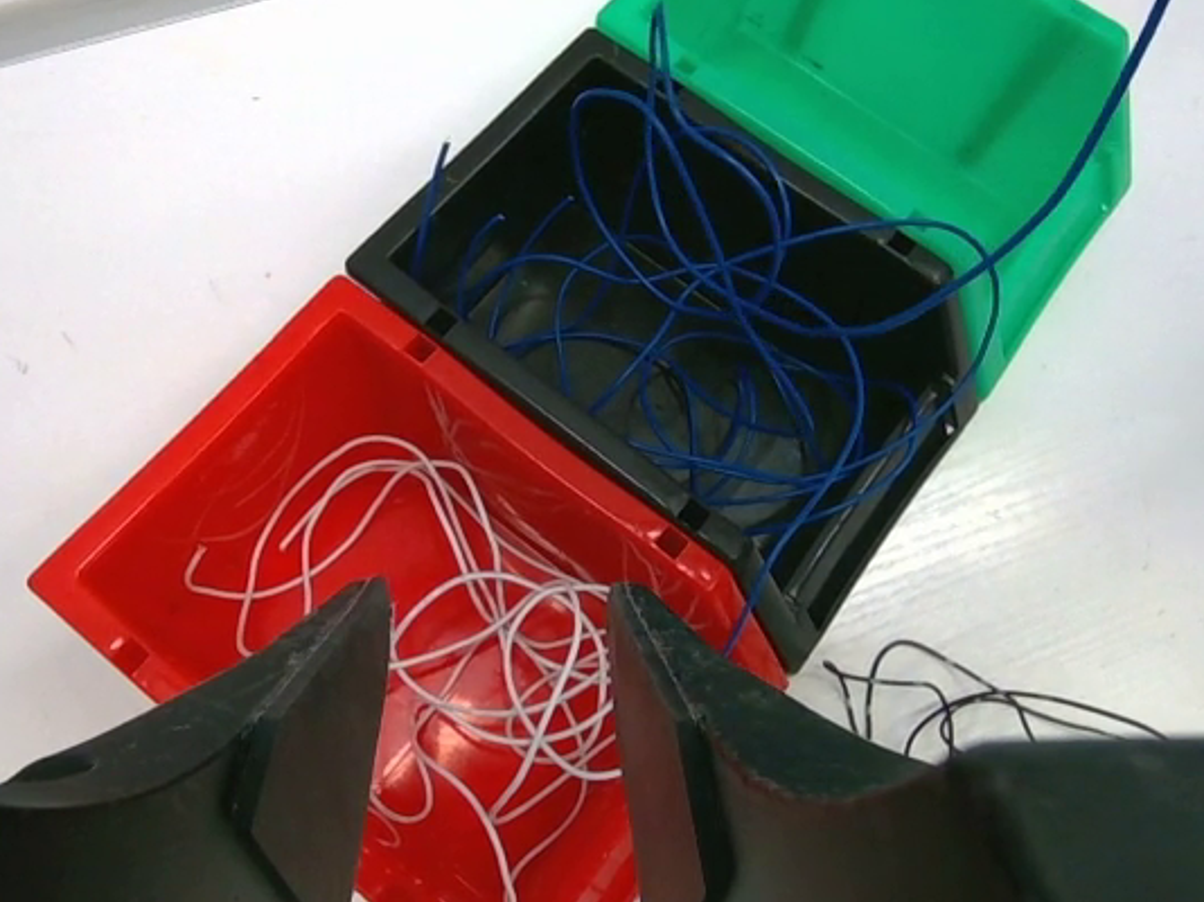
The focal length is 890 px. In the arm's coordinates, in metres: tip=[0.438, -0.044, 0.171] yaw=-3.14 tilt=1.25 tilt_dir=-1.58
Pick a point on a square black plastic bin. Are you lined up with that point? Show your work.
Square black plastic bin: pixel (508, 181)
Where the gripper would land if it went straight down: (502, 708)
Gap right in the image ≈ 0.001 m
Gap up in the image ≈ 0.160 m
Image right, in the arm's axes = (cos(yaw), sin(yaw)) = (cos(-3.14), sin(-3.14)) = (-1.000, -0.002)
Image up, in the arm's axes = (-sin(yaw), cos(yaw)) = (0.002, -1.000)
Move = gap right × image right + gap up × image up = 0.001 × (-1.000, -0.002) + 0.160 × (0.002, -1.000) = (-0.001, -0.160) m
Target = tip + move = (0.438, -0.044) + (-0.001, -0.160) = (0.437, -0.204) m
Distance to move = √((-0.001)² + (-0.160)²) = 0.160 m
Lined up (within 0.02 m)? 0.160 ≥ 0.02, so no
